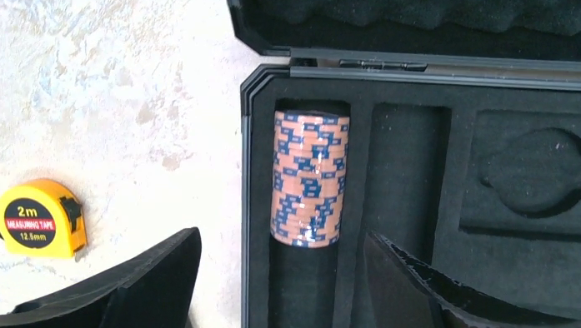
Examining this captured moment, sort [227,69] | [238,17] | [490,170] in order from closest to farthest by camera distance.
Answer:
[238,17] < [490,170] < [227,69]

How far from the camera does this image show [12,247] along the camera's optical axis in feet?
0.891

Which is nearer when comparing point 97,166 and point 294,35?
point 294,35

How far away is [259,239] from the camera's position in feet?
0.690

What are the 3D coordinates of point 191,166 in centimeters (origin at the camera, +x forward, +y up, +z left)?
(26.1, -0.2, 7.1)

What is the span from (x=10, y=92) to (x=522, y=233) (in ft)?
1.159

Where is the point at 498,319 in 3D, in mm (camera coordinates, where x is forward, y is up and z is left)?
(59, -27, -36)

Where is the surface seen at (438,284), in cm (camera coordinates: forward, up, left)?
(8.6, -3.0, -3.7)

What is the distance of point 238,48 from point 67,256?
0.199 m

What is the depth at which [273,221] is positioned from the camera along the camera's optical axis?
0.653ft

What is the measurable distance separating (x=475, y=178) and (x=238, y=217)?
0.160 m

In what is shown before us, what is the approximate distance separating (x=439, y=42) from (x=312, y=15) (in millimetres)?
64

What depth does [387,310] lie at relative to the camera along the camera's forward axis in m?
0.104

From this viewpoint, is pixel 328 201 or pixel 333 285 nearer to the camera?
pixel 328 201

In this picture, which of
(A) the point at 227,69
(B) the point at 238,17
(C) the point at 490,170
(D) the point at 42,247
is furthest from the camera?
(D) the point at 42,247

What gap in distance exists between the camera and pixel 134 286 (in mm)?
87

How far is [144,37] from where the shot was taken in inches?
9.67

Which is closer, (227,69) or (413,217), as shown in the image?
(413,217)

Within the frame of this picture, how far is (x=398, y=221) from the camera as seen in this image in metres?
0.218

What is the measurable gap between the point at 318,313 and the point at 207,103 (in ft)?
0.517

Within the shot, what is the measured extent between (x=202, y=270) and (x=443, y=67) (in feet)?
0.723

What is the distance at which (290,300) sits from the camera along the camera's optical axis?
227 millimetres

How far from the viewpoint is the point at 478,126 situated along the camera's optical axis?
19.2cm
